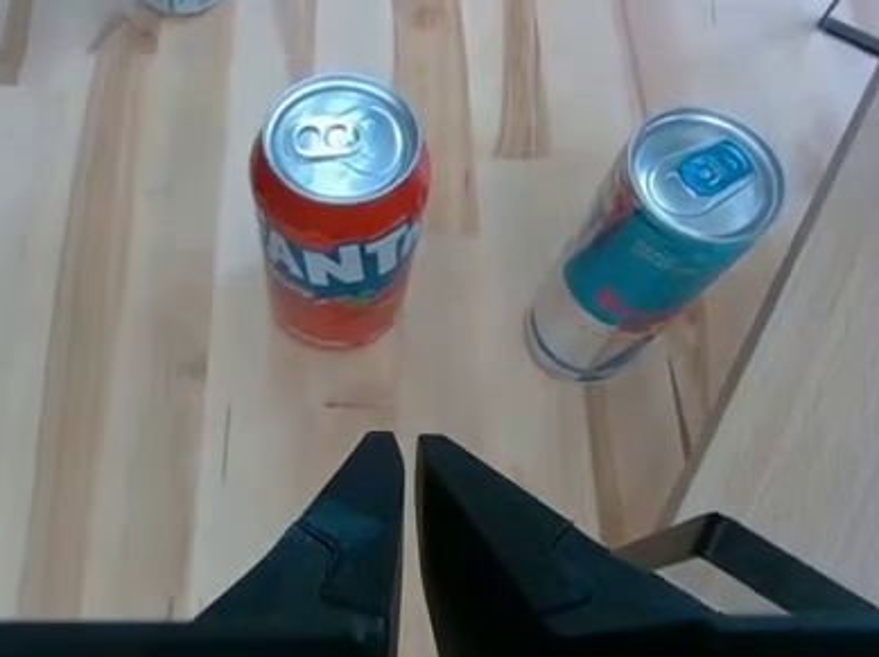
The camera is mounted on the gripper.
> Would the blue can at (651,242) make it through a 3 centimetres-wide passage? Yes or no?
No
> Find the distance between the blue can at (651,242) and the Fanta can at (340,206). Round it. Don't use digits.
Ten centimetres
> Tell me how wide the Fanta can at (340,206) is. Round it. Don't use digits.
Six centimetres
